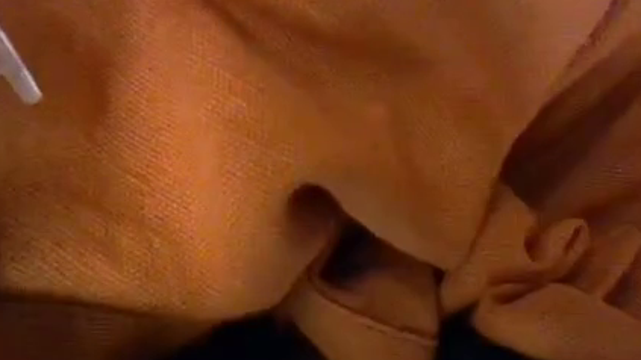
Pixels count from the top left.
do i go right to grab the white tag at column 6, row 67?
nope

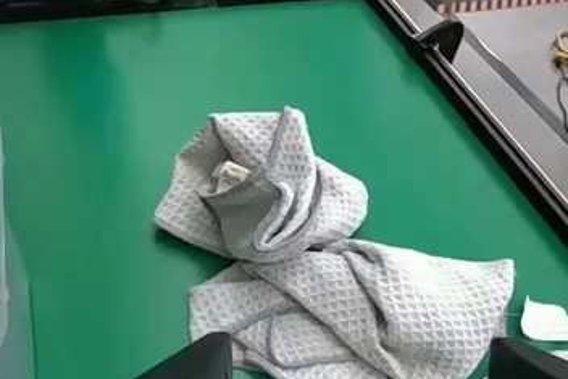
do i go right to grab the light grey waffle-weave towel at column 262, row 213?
nope

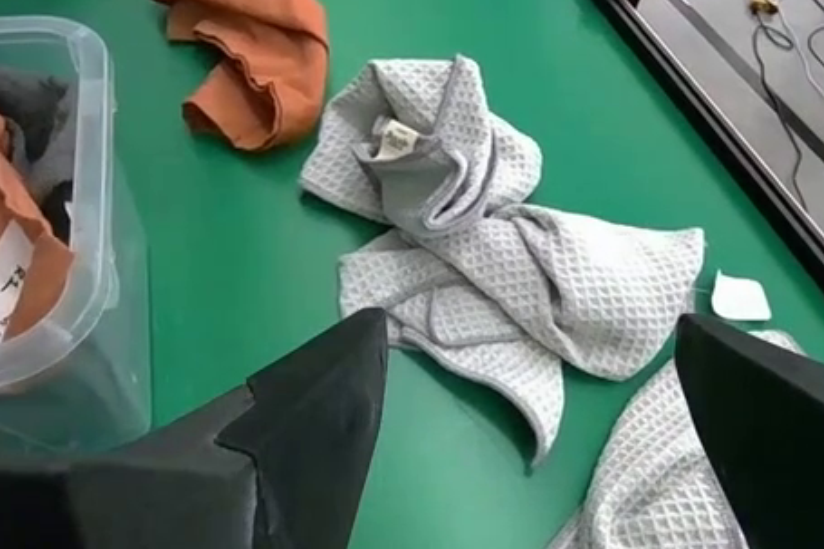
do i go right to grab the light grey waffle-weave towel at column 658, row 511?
yep

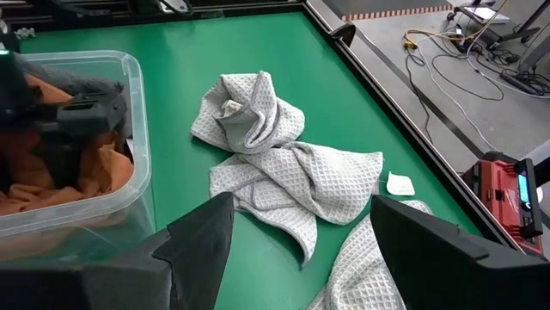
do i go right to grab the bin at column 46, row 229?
nope

